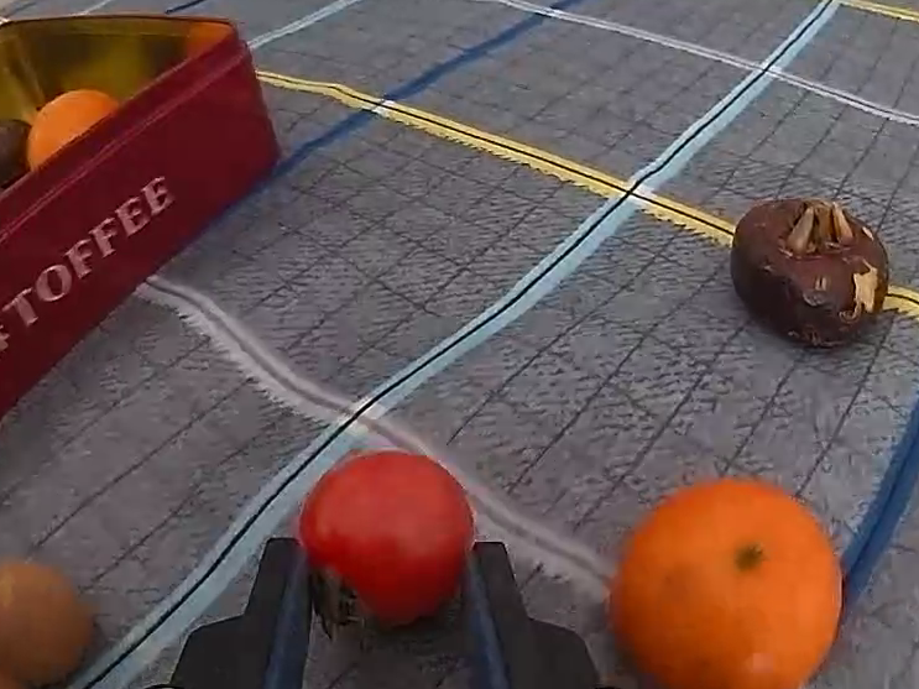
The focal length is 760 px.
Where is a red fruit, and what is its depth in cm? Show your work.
Location: (387, 534)
Endpoints: (343, 584), (448, 471)
Apparent span = sqrt((448 - 343)**2 + (584 - 471)**2) = 154 px
True span ~ 2.7 cm
Depth = focal length * true span / apparent span = 760 * 2.7 / 154 = 13.3 cm
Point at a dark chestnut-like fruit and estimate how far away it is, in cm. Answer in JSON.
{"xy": [809, 273], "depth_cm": 15.2}
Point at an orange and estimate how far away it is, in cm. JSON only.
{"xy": [725, 591], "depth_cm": 10.1}
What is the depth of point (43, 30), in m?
0.296
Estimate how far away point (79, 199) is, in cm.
19.1
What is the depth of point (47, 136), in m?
0.245
